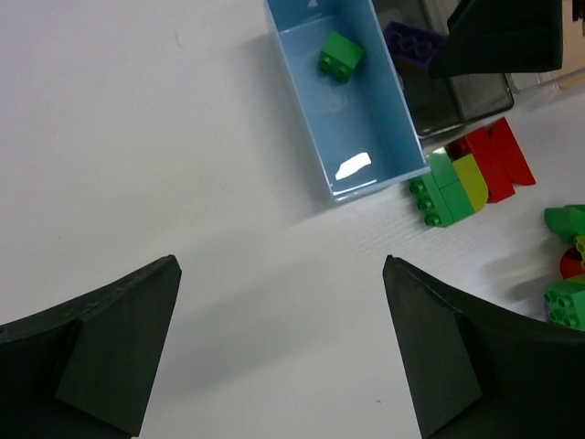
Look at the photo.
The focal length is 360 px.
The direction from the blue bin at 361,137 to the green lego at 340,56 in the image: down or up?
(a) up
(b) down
a
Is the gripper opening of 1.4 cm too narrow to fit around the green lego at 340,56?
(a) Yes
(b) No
a
